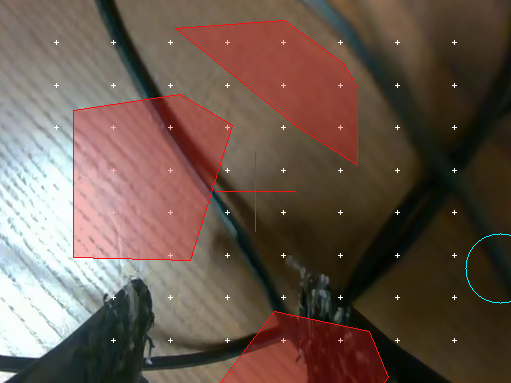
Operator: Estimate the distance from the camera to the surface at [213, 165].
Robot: 12.4 cm
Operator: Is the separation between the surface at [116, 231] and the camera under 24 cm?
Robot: yes
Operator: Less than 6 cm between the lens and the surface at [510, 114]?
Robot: no
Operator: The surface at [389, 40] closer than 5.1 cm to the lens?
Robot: no
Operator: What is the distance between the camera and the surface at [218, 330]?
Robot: 13.1 cm
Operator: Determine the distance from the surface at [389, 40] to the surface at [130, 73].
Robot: 9.1 cm
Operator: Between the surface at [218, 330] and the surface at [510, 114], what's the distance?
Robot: 13.0 cm
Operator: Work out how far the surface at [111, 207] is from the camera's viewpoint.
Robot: 12.3 cm
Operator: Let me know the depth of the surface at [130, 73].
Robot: 11.8 cm
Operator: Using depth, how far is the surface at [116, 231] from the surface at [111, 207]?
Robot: 0.9 cm
